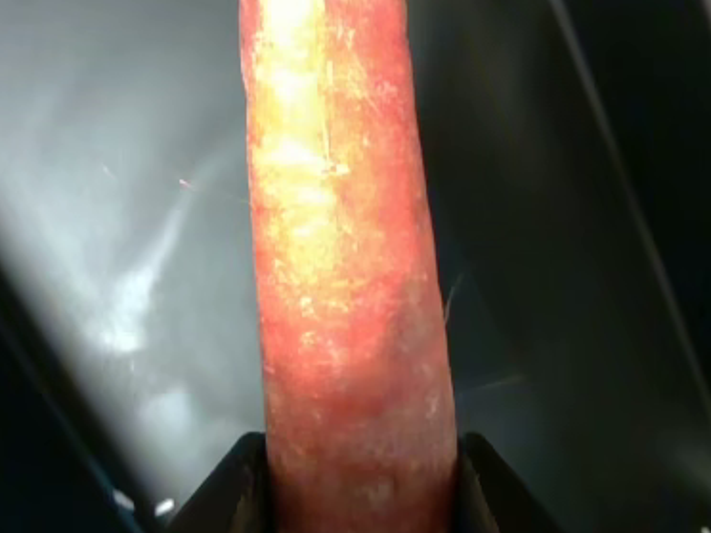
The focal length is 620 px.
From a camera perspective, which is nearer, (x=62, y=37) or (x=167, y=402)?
(x=62, y=37)

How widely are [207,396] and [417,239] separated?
110 millimetres

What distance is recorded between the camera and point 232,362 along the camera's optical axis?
171mm

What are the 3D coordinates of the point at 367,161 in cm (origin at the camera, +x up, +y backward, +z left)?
(1.3, -7.9, -0.2)

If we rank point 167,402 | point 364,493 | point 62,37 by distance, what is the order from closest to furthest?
point 364,493 < point 62,37 < point 167,402

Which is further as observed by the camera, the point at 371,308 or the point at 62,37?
the point at 62,37

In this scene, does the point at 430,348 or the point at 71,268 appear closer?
the point at 430,348

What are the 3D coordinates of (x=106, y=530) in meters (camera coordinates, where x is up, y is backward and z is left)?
(-0.072, -0.171, 0.069)

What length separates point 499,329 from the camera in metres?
0.18

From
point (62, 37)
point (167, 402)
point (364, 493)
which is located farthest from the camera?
point (167, 402)

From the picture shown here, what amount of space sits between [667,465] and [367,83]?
16.8cm

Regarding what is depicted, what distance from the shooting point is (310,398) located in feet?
0.26

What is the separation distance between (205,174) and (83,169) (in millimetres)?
31

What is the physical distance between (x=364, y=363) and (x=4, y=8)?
134 mm

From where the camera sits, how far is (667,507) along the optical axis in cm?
19.4

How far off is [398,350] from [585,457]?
0.13 meters

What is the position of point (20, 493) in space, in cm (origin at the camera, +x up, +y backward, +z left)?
(-5.5, -15.0, 8.1)

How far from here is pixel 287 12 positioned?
79 millimetres

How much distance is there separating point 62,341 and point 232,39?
91 mm

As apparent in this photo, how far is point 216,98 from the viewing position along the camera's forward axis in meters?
0.16

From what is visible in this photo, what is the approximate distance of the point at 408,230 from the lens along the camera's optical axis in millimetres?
81

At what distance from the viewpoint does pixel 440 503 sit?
79 mm

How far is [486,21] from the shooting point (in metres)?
0.16
